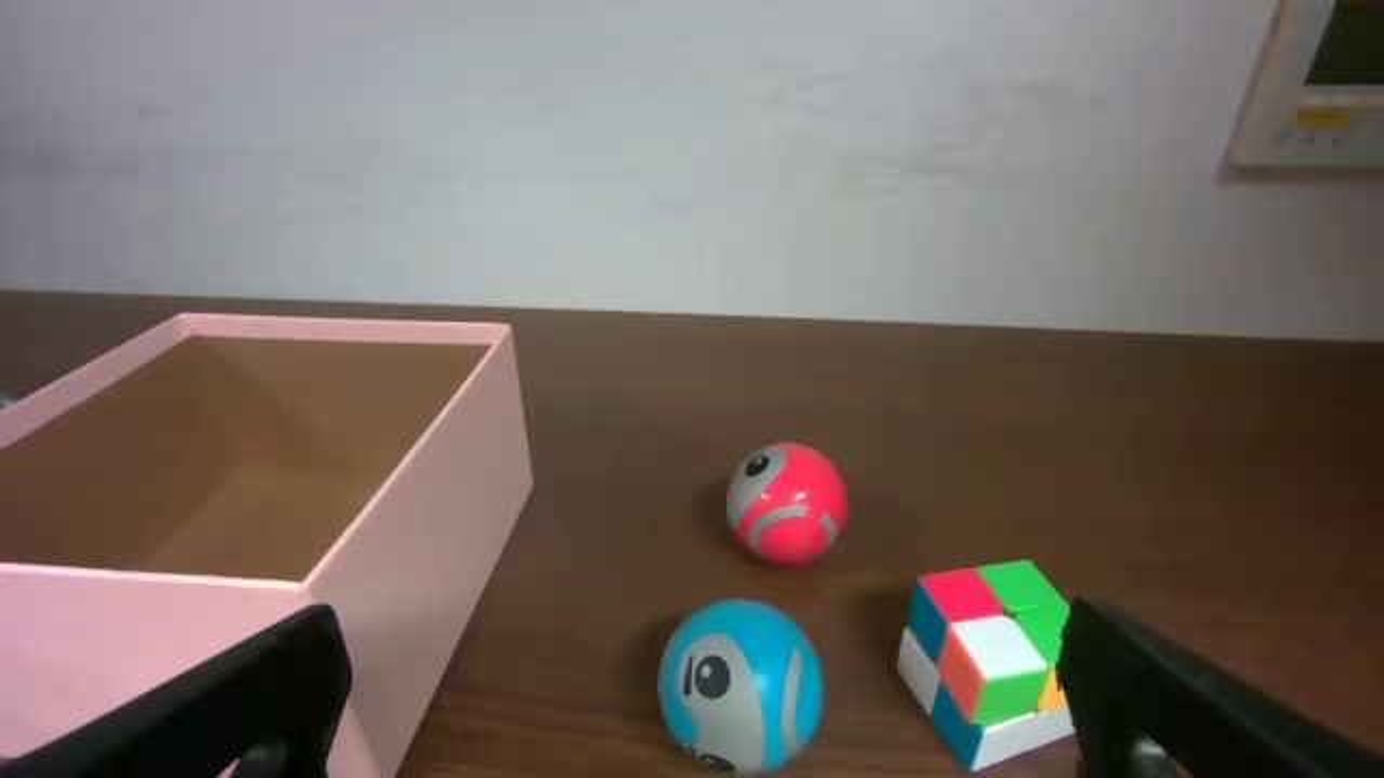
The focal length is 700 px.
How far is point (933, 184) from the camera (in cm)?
56.9
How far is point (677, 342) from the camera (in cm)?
58.7
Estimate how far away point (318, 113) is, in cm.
59.3
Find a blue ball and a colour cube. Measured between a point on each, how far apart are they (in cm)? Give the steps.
Blue ball: at (738, 668), depth ≈ 23.4 cm
Colour cube: at (987, 614), depth ≈ 26.0 cm
Offset in the image plane ≈ 9.5 cm
Depth offset = 26.0 - 23.4 = 2.6 cm
Total distance = √(offset in the image plane² + depth offset²) = √(9.5² + 2.6²) = 9.8 cm
